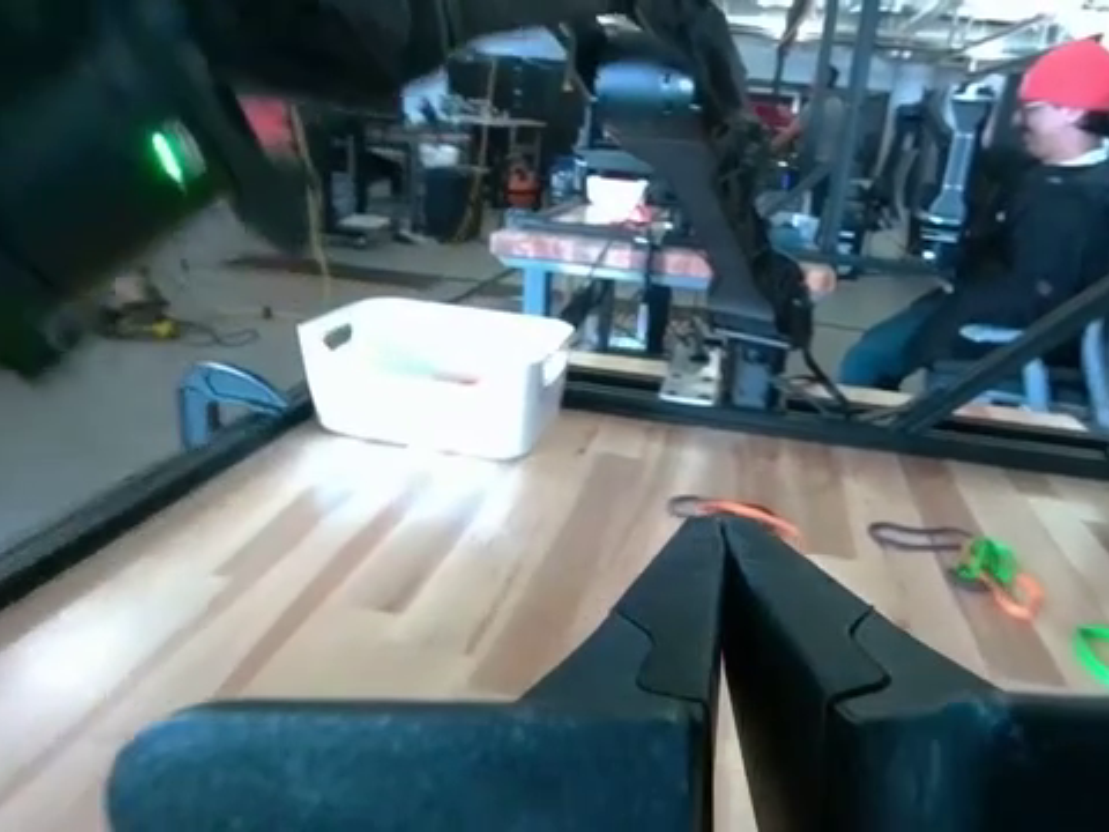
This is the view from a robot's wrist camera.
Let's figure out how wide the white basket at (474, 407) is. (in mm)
200

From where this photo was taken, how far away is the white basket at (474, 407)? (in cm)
56.8

